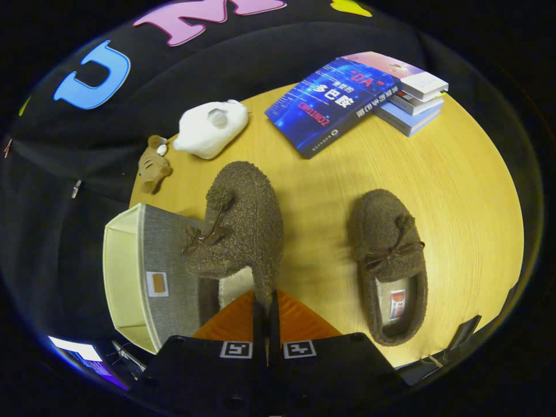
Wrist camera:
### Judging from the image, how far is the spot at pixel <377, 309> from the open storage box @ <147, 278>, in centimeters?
30.5

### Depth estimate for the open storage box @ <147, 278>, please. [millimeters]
196

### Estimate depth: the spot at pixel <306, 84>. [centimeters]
33.0

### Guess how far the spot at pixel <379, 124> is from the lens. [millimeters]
304

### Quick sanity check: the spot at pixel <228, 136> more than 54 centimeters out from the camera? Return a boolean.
False

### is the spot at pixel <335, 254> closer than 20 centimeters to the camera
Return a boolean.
False

